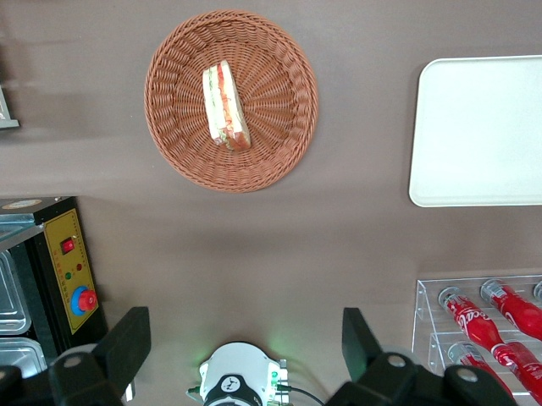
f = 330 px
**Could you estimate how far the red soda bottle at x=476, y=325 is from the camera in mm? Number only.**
569

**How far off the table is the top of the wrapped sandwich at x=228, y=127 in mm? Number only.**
100

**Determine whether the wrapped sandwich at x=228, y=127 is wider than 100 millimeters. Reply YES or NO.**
NO

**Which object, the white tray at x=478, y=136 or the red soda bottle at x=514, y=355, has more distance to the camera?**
white tray

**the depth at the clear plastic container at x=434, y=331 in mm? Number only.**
701

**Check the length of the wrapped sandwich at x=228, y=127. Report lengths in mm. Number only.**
143

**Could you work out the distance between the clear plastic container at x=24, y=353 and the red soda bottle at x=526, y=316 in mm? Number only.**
887

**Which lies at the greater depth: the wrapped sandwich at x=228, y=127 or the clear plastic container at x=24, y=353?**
clear plastic container

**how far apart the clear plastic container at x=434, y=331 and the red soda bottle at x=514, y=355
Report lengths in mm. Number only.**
201

